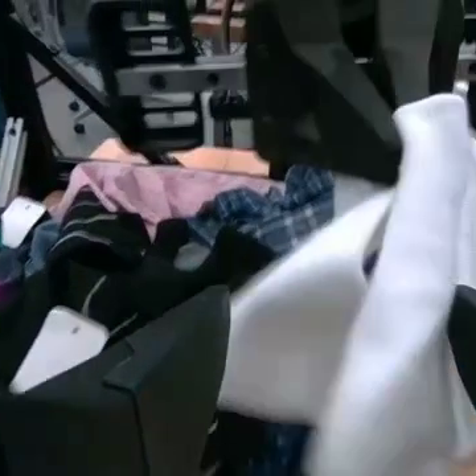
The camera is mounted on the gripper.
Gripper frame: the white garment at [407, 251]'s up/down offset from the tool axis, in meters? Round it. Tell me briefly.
Roughly 0.02m up.
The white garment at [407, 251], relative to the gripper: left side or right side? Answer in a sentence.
That's right.
